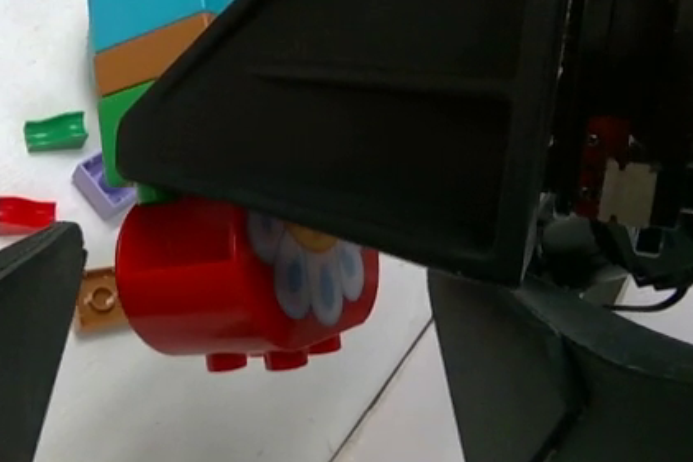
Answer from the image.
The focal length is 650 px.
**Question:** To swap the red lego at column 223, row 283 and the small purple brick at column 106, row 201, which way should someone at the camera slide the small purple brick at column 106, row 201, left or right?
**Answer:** right

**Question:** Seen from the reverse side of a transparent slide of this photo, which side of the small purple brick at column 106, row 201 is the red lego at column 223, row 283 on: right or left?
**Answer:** left

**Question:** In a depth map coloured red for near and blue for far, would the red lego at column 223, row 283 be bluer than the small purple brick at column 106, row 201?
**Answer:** no

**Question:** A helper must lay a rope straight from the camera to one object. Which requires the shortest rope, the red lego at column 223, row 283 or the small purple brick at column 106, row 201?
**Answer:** the red lego

